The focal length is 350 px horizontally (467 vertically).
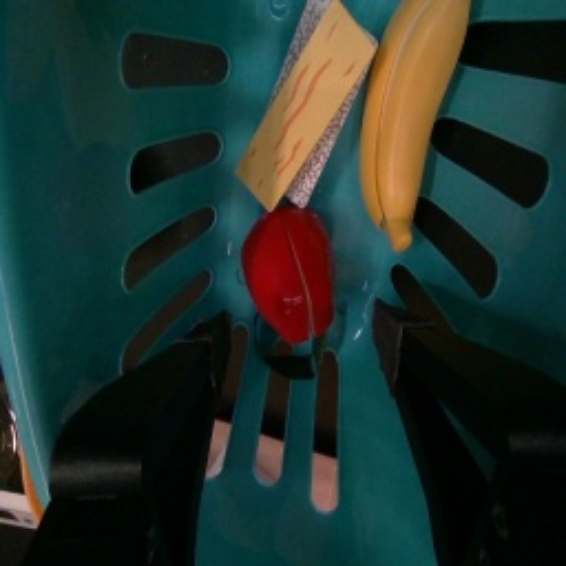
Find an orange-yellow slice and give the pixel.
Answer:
(308, 100)

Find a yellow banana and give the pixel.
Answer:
[414,111]

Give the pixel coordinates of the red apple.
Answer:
[288, 266]

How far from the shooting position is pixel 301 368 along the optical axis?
0.722 feet

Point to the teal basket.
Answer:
(133, 200)
